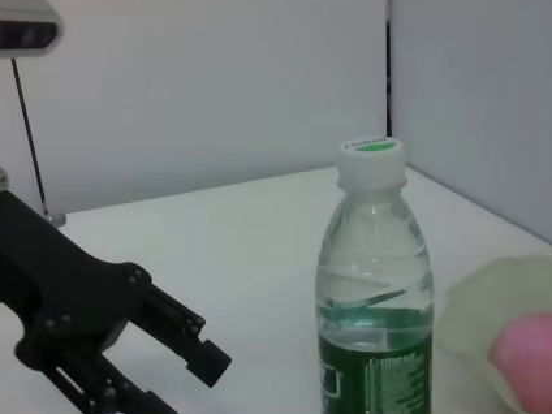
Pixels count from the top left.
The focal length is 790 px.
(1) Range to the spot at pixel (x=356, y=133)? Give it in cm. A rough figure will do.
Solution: The camera is 95cm from the spot at pixel (x=356, y=133).
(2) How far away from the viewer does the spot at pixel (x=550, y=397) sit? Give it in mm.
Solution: Approximately 419mm.
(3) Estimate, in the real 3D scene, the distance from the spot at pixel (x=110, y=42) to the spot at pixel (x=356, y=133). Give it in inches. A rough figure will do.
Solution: Close to 12in.
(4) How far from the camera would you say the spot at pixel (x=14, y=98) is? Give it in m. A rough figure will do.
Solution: 0.83m from the camera.
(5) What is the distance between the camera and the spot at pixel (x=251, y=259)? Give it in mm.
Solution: Looks like 705mm.
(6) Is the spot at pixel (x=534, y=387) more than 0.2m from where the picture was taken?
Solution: yes
